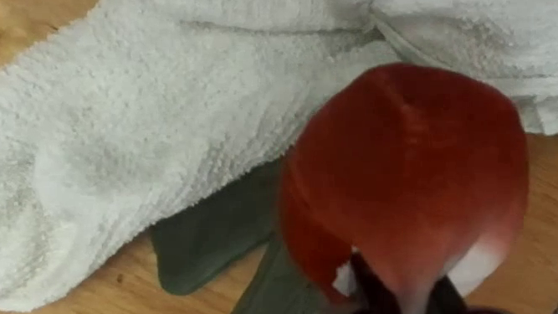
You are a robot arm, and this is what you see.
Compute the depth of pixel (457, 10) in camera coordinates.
It's roughly 0.214 m from the lens.
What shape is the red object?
It is roundish, like a slightly uneven ball.
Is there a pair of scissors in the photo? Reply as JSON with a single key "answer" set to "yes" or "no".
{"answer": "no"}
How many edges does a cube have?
A cube has 12 edges.
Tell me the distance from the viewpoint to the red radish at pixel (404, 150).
0.155 m from the camera.
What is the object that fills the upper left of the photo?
a white towel
